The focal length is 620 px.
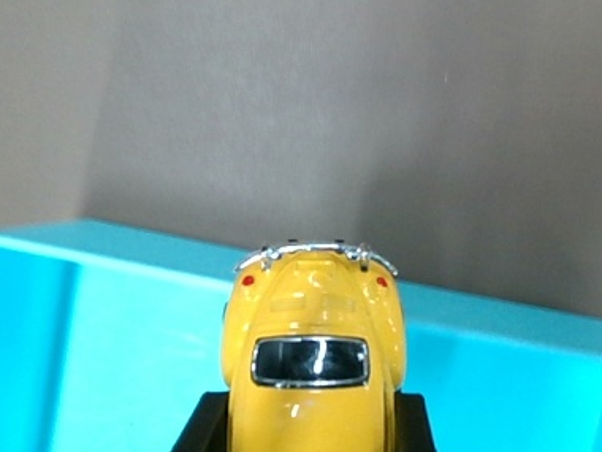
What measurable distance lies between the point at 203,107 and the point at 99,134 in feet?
0.184

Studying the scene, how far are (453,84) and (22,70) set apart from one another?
221mm

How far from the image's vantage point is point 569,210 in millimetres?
312

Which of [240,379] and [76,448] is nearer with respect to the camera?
[240,379]

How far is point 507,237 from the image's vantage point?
31.7 centimetres

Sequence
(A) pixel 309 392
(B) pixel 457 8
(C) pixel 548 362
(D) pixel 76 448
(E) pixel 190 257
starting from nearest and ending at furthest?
(A) pixel 309 392 < (E) pixel 190 257 < (B) pixel 457 8 < (C) pixel 548 362 < (D) pixel 76 448

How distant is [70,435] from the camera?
0.351 m

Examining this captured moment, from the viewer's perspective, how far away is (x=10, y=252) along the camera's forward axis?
0.282m

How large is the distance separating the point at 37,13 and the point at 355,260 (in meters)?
0.242

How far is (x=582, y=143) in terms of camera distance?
0.307 meters

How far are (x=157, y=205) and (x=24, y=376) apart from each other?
106 millimetres

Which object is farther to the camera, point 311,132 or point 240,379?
point 311,132

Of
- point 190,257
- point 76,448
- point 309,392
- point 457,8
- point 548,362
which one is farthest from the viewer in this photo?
point 76,448

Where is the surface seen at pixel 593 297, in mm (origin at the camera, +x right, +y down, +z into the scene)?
(156, 38, 318)

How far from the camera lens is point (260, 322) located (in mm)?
150

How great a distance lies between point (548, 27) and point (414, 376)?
196 millimetres

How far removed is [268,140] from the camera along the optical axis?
31.8cm

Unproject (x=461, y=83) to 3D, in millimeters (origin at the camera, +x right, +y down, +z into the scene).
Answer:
(83, -73, 307)

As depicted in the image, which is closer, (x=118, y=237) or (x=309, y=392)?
(x=309, y=392)

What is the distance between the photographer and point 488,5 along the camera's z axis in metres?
0.300

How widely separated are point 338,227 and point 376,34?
10.1 centimetres

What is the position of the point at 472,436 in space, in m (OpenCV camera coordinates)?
(0.094, 0.115, 0.335)

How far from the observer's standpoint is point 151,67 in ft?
1.039
